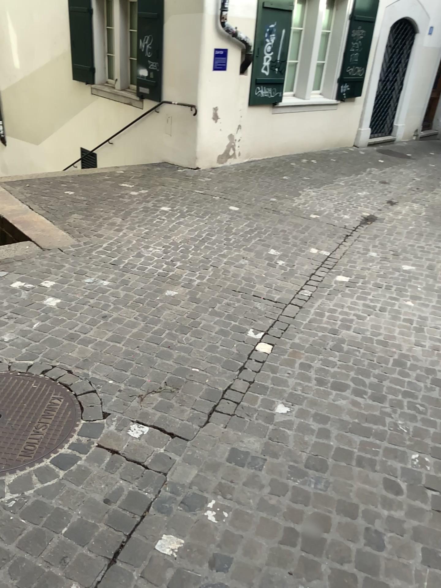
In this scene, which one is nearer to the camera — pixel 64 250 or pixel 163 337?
pixel 163 337

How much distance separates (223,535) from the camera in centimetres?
178

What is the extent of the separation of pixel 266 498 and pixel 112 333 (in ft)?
4.95

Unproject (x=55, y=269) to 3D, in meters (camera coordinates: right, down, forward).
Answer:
(-1.32, -0.15, 3.92)

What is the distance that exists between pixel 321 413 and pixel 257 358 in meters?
0.61

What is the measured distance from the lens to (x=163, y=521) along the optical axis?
1.81 meters

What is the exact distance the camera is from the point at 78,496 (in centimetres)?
187

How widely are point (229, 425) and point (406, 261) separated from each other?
3.02m

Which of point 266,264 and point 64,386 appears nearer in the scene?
point 64,386

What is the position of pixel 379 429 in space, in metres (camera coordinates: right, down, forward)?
(0.79, 0.71, 2.42)

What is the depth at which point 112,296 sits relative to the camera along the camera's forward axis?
3539 mm

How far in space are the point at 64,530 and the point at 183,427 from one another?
0.75 meters

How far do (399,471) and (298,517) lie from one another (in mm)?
572

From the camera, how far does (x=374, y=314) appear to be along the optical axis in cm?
366

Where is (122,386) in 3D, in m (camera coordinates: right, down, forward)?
(-0.52, 0.52, 2.57)

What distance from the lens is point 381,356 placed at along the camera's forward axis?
310cm

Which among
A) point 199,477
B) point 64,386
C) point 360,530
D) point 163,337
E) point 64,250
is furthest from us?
point 64,250

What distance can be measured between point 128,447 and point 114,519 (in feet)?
1.26

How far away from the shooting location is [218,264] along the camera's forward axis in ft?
14.1

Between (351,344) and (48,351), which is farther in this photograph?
(351,344)

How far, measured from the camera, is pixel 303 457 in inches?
86.7

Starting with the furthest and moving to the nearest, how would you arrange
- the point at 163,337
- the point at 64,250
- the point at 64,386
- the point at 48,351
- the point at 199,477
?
the point at 64,250 > the point at 163,337 > the point at 48,351 > the point at 64,386 > the point at 199,477

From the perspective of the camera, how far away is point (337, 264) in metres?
4.56
